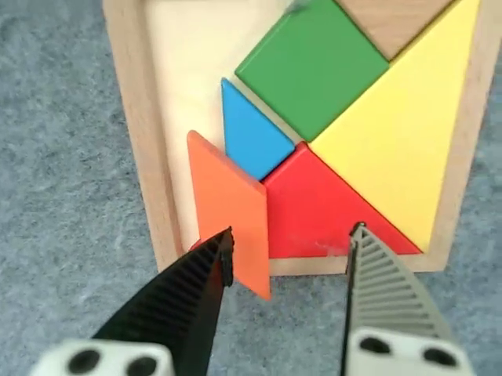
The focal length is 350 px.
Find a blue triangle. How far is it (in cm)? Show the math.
Pixel: (256, 145)
Opposite edges: (226, 148), (260, 112)
Apparent size = √((260 - 226)² + (148 - 112)²) = 50 px
Real size ≈ 1.8 cm
Depth = focal length · real size / apparent size = 350 · 1.8 / 50 = 12.6 cm
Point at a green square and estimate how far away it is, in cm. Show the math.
Pixel: (314, 63)
Opposite edges: (273, 26), (351, 103)
Apparent size = √((351 - 273)² + (103 - 26)²) = 110 px
Real size ≈ 3.5 cm
Depth = focal length · real size / apparent size = 350 · 3.5 / 110 = 11.1 cm
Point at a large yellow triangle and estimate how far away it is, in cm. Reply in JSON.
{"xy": [387, 145], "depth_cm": 12.5}
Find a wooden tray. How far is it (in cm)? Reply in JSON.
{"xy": [175, 47], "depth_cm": 11.8}
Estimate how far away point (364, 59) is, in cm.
11.2
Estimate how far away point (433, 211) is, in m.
0.14
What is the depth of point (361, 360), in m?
0.07
